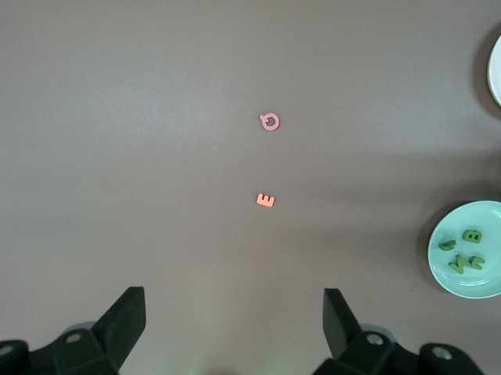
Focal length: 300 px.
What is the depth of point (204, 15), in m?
0.56
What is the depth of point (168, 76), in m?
0.58
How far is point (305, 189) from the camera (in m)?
0.60
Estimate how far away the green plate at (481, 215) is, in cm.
60.3
